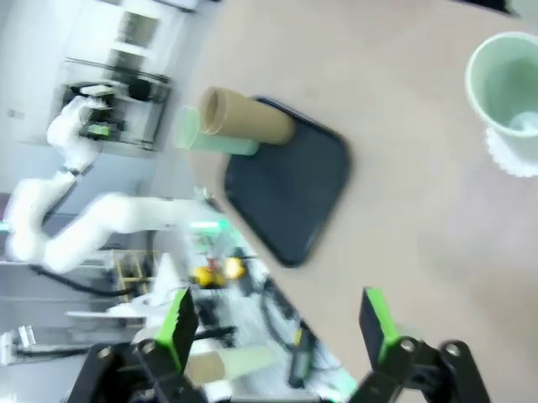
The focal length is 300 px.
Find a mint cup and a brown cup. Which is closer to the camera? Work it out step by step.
Mint cup: pixel (191, 138), depth ~ 56.4 cm
Brown cup: pixel (230, 115), depth ~ 47.3 cm
Compare the depths: 47.3 < 56.4
Closer: brown cup
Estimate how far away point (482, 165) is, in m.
0.308
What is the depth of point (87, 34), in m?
2.859
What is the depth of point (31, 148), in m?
2.971
